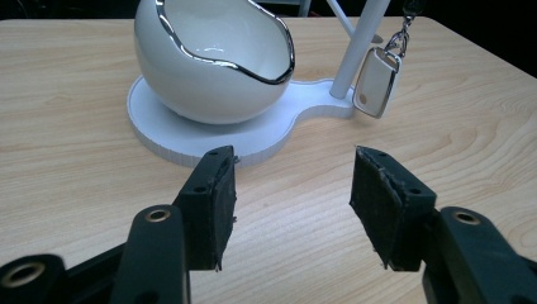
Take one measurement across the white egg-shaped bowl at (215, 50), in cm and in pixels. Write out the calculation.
Physical size ≈ 12.8 cm
Opposite edges: (138, 62), (294, 62)
Apparent size = 294 - 138 = 156 px
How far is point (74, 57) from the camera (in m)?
0.316
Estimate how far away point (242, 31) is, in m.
0.275
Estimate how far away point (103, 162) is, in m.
0.226
